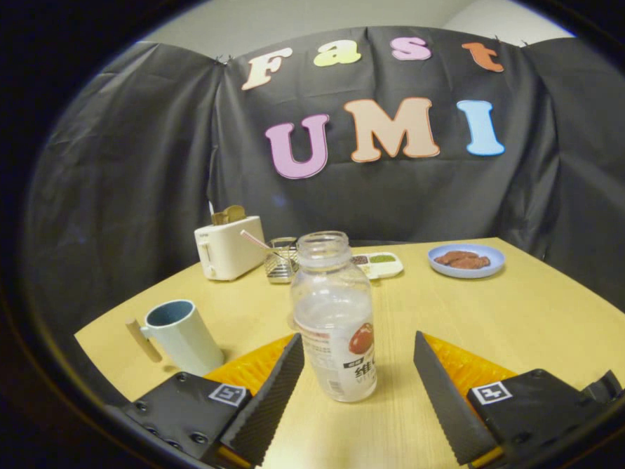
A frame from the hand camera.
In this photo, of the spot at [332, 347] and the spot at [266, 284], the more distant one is the spot at [266, 284].
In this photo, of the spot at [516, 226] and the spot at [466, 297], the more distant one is the spot at [516, 226].
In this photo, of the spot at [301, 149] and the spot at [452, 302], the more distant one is the spot at [301, 149].
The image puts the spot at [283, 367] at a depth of 101 millimetres.
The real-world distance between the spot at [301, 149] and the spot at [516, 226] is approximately 944 millimetres.
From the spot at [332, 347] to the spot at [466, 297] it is 297 millimetres.
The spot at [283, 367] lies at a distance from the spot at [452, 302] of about 317 millimetres.
